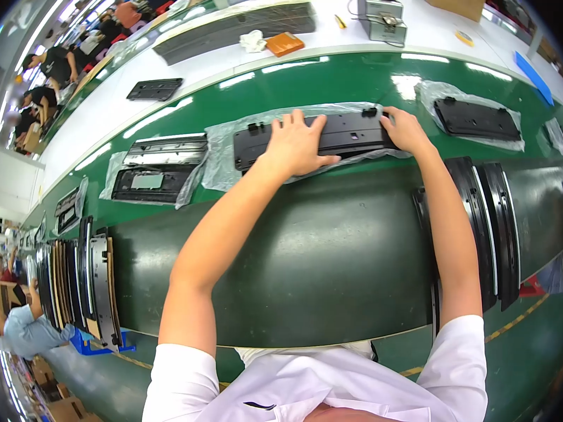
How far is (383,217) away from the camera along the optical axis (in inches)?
15.29

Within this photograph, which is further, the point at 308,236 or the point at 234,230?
the point at 308,236

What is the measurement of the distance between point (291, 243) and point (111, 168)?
66.9 centimetres

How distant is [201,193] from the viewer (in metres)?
0.518

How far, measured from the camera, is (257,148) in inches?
16.86

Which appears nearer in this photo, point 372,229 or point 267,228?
point 372,229

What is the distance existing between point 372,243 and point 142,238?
1.888ft

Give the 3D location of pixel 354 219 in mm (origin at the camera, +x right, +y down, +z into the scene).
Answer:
(140, 16, 399)

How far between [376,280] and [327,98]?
69.8 centimetres

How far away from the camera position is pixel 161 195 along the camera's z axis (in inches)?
20.43

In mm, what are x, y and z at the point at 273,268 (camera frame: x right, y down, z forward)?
(-16, 111, 412)

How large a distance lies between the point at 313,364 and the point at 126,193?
2.258ft

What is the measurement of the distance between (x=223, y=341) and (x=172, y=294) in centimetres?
22.5

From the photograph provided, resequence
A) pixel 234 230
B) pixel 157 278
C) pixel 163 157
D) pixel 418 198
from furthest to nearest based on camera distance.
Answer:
1. pixel 163 157
2. pixel 157 278
3. pixel 418 198
4. pixel 234 230

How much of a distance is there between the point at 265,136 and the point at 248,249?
9.40 inches

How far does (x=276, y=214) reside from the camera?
0.440 m

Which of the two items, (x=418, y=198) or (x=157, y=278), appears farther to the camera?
(x=157, y=278)

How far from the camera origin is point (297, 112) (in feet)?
1.280

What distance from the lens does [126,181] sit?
1.838 ft

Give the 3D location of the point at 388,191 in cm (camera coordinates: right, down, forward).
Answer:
(21.5, -4.2, 39.7)

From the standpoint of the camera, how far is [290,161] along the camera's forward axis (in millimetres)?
334

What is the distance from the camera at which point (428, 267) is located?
13.69 inches

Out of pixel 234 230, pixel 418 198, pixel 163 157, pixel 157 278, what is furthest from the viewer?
pixel 163 157
